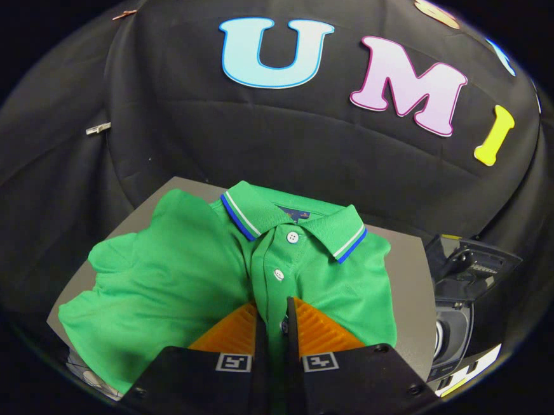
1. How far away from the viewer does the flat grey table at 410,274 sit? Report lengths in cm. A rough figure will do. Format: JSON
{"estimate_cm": 21}
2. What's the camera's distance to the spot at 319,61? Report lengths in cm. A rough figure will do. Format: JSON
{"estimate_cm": 44}
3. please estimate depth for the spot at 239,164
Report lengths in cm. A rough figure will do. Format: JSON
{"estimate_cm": 75}
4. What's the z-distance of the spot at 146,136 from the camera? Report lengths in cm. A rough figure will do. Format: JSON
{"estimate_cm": 71}
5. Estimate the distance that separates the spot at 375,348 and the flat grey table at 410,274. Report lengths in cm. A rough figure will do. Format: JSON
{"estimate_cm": 19}
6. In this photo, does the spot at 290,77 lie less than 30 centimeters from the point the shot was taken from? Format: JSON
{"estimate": false}
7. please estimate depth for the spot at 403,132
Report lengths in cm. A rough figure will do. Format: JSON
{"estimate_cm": 54}
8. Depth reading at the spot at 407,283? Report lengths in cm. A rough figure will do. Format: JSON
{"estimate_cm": 20}
